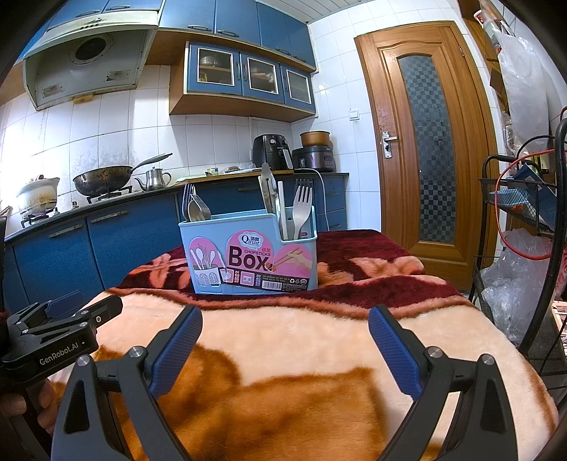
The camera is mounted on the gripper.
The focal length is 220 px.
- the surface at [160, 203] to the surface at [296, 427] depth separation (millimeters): 620
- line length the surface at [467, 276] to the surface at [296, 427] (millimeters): 1507
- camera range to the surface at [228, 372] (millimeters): 154
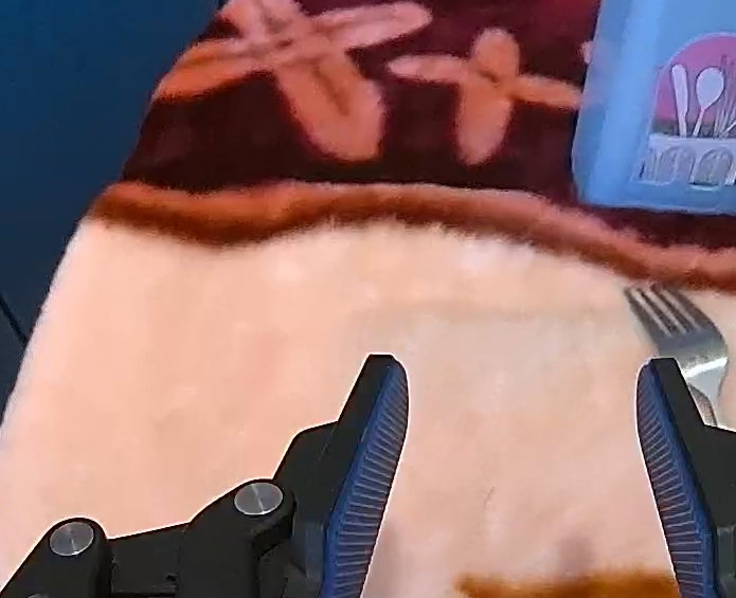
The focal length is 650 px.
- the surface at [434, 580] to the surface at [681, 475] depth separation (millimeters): 82
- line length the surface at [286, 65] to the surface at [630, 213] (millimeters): 186
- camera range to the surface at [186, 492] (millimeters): 183
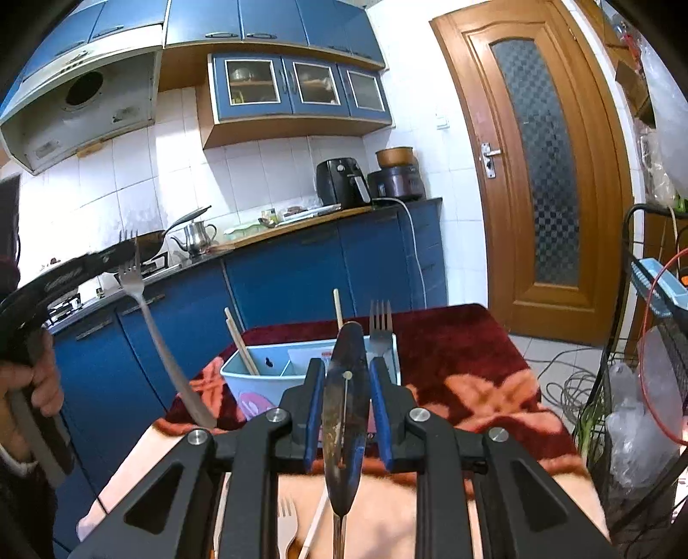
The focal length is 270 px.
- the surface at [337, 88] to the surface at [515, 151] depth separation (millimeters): 191
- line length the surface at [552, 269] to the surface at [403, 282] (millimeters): 806
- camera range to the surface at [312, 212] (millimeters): 1075
